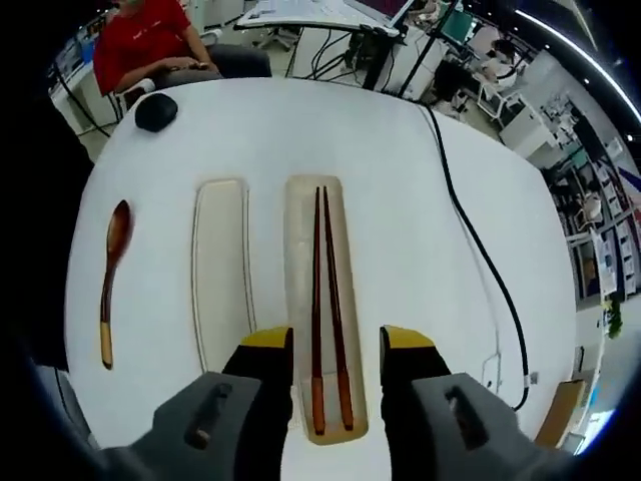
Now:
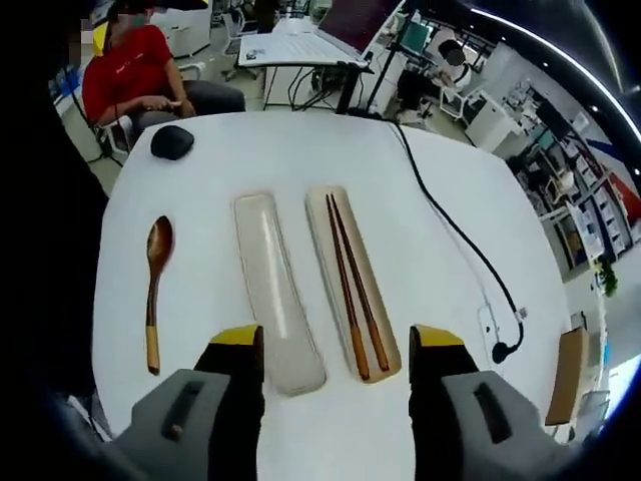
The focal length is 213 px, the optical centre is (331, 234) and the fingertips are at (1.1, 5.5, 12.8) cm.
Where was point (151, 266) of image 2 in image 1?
[108, 256]
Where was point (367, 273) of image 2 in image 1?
[347, 293]
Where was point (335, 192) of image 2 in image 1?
[329, 185]
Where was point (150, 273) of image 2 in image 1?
[107, 264]
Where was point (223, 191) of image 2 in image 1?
[193, 173]
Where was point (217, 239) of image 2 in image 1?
[174, 233]
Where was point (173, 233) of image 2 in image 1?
[131, 222]
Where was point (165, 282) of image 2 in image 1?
[120, 276]
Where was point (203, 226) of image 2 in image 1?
[166, 213]
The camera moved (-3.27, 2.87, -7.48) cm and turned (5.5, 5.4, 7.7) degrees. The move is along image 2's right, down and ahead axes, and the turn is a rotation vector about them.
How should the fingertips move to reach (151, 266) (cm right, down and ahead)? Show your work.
In image 1: (108, 256)
Lens distortion: too large to triangulate
Depth by eye: about 17.9 cm
Right of the camera: about -20.9 cm
Down from the camera: about 3.6 cm
Offset = (right, down, depth) - fingertips = (-20.9, 3.6, 17.9) - (1.1, 5.5, 12.8) = (-22.0, -1.9, 5.1) cm
Between the fingers? no
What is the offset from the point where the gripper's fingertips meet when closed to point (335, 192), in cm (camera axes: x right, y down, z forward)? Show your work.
In image 1: (329, 185)
Lens distortion: small
Corrected for the turn = (329, 185) rotated by (-5.5, -5.4, -7.7) degrees = (304, 208)
Parallax in x = 304 - 335 = -31 px
Pixels from centre = 304 - 331 = -27 px
Depth = (focal length * move right - pixels from centre * move ahead) / parallax = (213 * (-3.27) - (-27) * (-7.48)) / (-31) = (-696.51 - 201.96) / (-31) = -898.47 / (-31) = 29.0 cm
Right of the camera = (x - centre x) * depth / focal length = (335 - 331) * 29.0 / 213 = 0.5 cm
Down from the camera = (y - centre y) * depth / focal length = (192 - 234) * 29.0 / 213 = -5.7 cm
Offset = (right, down, depth) - fingertips = (0.5, -5.7, 29.0) - (1.1, 5.5, 12.8) = (-0.6, -11.2, 16.2) cm
Between the fingers? no
